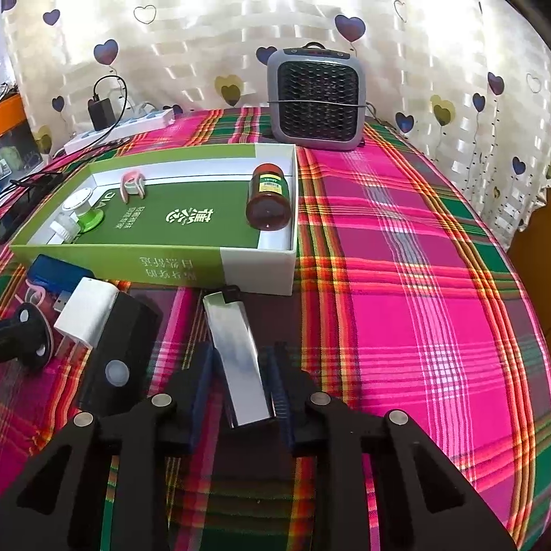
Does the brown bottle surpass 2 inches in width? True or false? false
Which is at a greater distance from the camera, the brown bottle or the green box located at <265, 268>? It would be the brown bottle.
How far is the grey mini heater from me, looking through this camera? Around 8.6 inches.
